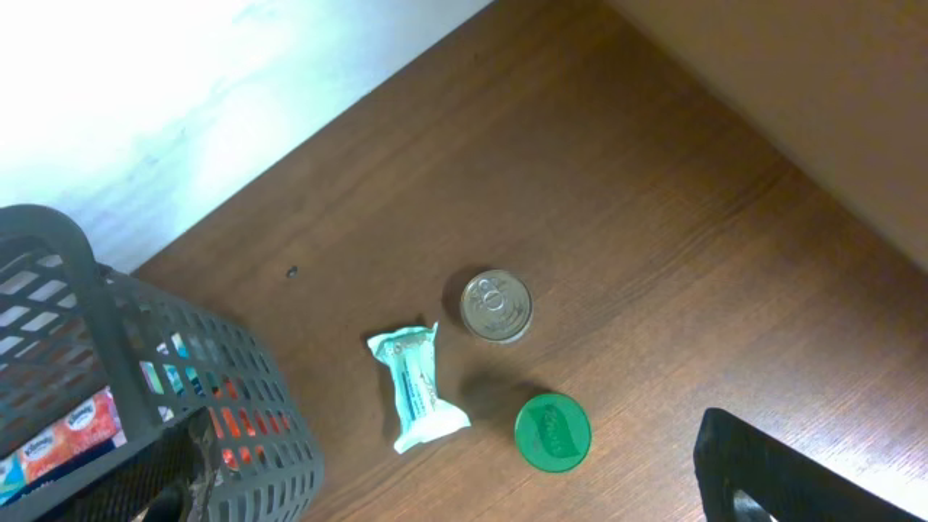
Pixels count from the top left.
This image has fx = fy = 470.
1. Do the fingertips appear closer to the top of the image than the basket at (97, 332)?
No.
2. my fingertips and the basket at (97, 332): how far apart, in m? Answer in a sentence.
From the end effector fingertips to the basket at (97, 332) it is 0.287 meters.
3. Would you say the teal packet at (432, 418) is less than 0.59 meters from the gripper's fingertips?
yes
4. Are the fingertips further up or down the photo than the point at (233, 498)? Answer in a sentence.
The fingertips are further up in the photo.
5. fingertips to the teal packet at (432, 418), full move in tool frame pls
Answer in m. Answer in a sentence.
Using the gripper's own axes, the move from the fingertips to the teal packet at (432, 418) is 0.028 meters to the left, 0.258 meters down and 0.279 meters forward.
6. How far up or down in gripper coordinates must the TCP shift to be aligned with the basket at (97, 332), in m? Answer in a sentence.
For the arm to point straight at the basket at (97, 332), its up/down shift in the tool frame is 0.086 meters down.
